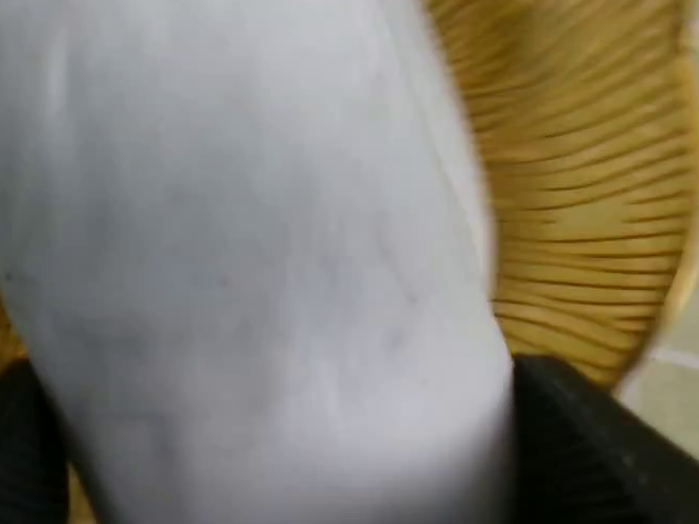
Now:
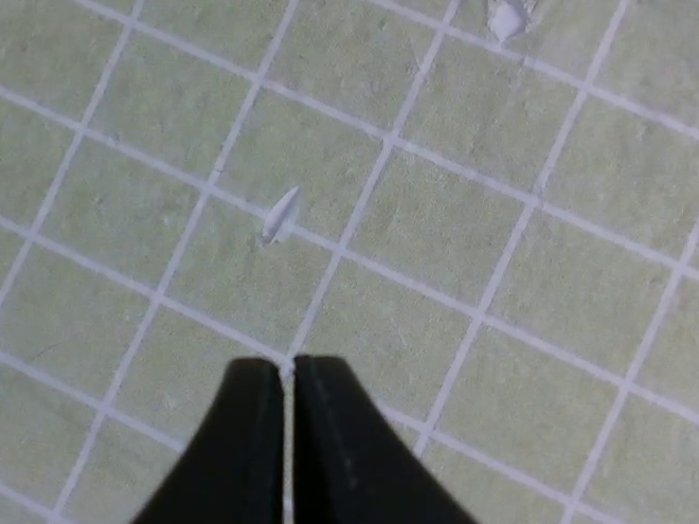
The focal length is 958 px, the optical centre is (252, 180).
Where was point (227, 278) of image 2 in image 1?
out of view
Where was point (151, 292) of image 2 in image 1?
out of view
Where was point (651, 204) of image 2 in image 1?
out of view
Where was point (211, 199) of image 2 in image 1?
out of view
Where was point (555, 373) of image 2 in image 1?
out of view
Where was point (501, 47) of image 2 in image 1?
out of view
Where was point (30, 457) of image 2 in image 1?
out of view
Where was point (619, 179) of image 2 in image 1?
out of view
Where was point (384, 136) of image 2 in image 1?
out of view
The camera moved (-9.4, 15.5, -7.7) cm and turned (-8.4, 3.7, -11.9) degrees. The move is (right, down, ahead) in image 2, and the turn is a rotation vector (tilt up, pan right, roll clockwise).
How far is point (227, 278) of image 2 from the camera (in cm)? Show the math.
Same point in image 1: out of view, so can't triangulate
Estimated depth ≈ 32.1 cm
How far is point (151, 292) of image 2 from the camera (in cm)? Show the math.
Same point in image 1: out of view, so can't triangulate
Estimated depth ≈ 32.4 cm
